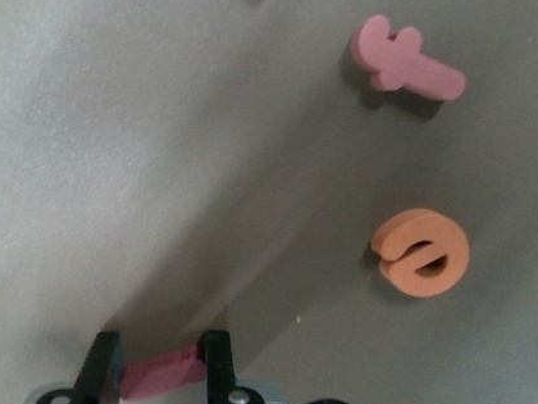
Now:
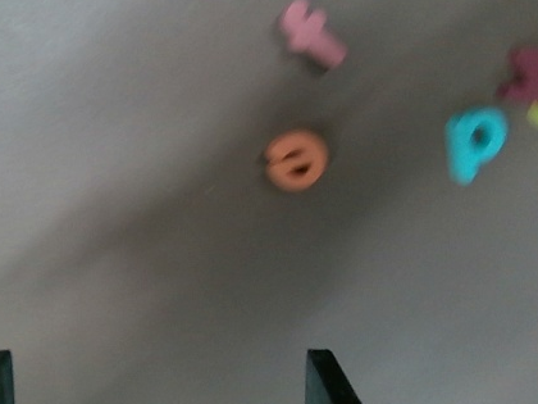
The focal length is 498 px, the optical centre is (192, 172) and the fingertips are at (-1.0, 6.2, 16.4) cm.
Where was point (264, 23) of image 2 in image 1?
[328, 62]
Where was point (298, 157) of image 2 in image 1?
[427, 246]
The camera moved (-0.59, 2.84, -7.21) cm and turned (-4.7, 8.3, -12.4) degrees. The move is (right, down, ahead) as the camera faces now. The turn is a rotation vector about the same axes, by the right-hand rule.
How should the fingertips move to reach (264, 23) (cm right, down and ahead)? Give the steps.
Same point in image 1: (328, 62)
Lens distortion: small
Corrected for the turn = (328, 62) rotated by (4.7, -8.3, 12.4) degrees = (280, 47)
Shift in y = 47 - 23 = 24 px
Pixels from centre = 47 - 172 = -125 px
Depth = (focal length · move down - pixels from centre · move ahead) / shift = (498 · 2.84 - (-125) · (-7.21)) / 24 = (1414.32 - 901.25) / 24 = 513.07 / 24 = 21.4 cm
Right of the camera = (x - centre x) · depth / focal length = (264 - 192) · 21.4 / 498 = 3.1 cm
Down from the camera = (y - centre y) · depth / focal length = (23 - 172) · 21.4 / 498 = -6.4 cm
From the fingertips = (right, down, depth) - fingertips = (3.1, -6.4, 21.4) - (-1.0, 6.2, 16.4) = (4.1, -12.6, 5.0) cm
Between the fingers? no
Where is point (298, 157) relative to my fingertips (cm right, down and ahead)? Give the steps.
Same point in image 1: (427, 246)
Lens distortion: small
Corrected for the turn = (427, 246) rotated by (4.7, -8.3, 12.4) degrees = (327, 240)
Shift in y = 240 - 157 = 83 px
Pixels from centre = 240 - 172 = 68 px
Depth = (focal length · move down - pixels from centre · move ahead) / shift = (498 · 2.84 - 68 · (-7.21)) / 83 = (1414.32 - (-490.28)) / 83 = 1904.6 / 83 = 22.9 cm
Right of the camera = (x - centre x) · depth / focal length = (298 - 192) · 22.9 / 498 = 4.9 cm
Down from the camera = (y - centre y) · depth / focal length = (157 - 172) · 22.9 / 498 = -0.7 cm
From the fingertips = (right, down, depth) - fingertips = (4.9, -0.7, 22.9) - (-1.0, 6.2, 16.4) = (5.9, -6.9, 6.5) cm
Between the fingers? no
